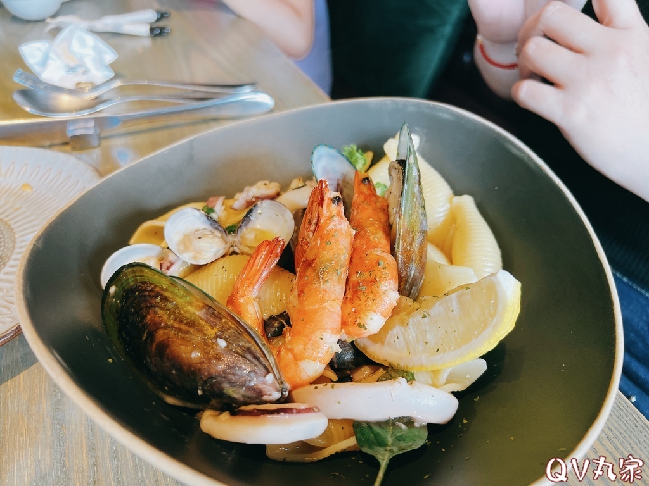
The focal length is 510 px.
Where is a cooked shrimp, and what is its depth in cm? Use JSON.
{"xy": [305, 290], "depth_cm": 21.2}
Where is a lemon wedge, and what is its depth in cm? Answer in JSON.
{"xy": [447, 326], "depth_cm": 20.3}
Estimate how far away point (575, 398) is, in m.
0.193
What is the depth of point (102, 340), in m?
0.219
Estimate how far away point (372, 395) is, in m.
0.187
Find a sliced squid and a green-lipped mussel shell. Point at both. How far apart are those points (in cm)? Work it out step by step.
Sliced squid: at (379, 401), depth ≈ 18.7 cm
Green-lipped mussel shell: at (187, 342), depth ≈ 19.4 cm
Gap in the image plane ≈ 7.6 cm
Depth gap = 19.4 - 18.7 = 0.7 cm
Total distance = √(gap in the image plane² + depth gap²) = √(7.6² + 0.7²) = 7.6 cm
